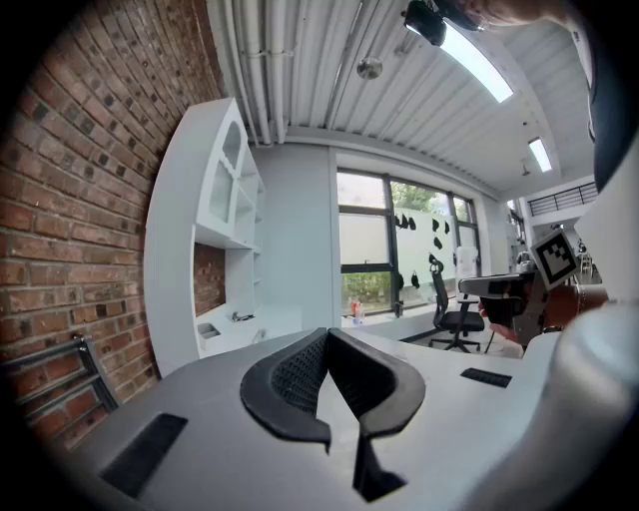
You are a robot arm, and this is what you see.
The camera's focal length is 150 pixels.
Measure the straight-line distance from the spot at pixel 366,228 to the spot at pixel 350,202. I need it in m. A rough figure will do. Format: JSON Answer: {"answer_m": 0.4}
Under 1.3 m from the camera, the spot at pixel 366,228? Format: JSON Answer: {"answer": false}
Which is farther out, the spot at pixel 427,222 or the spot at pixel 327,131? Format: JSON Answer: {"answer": "spot at pixel 427,222"}
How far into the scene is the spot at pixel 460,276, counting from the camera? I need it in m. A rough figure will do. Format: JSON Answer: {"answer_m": 1.9}
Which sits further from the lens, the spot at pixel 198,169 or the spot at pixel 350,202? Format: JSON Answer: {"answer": "spot at pixel 350,202"}
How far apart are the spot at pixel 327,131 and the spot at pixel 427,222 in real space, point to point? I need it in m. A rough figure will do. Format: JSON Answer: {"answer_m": 2.3}
